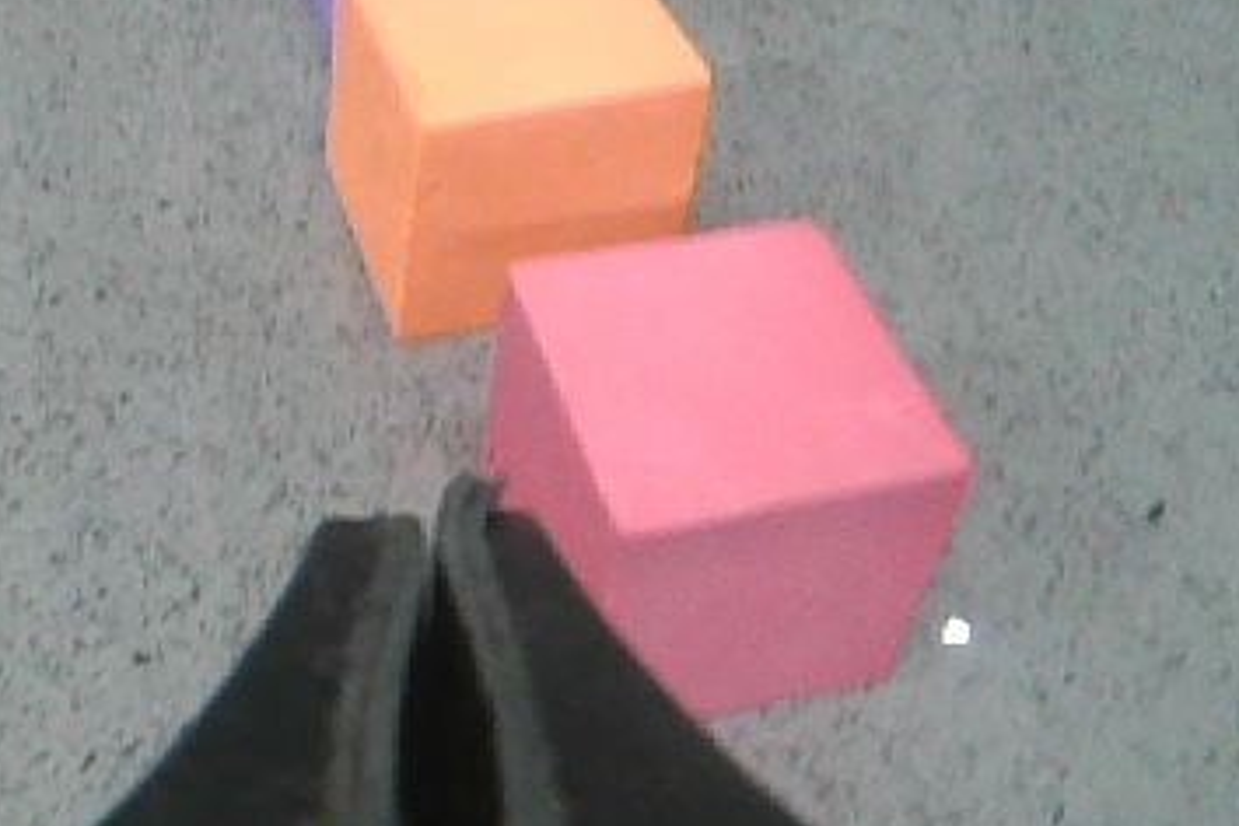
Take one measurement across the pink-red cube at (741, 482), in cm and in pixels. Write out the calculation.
Actual span ≈ 8.8 cm
Endpoints: (591, 252), (870, 679)
Apparent span = √((870 - 591)² + (679 - 252)²) = 510 px
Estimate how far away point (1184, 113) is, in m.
0.430
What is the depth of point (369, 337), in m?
0.358
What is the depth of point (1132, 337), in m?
0.371
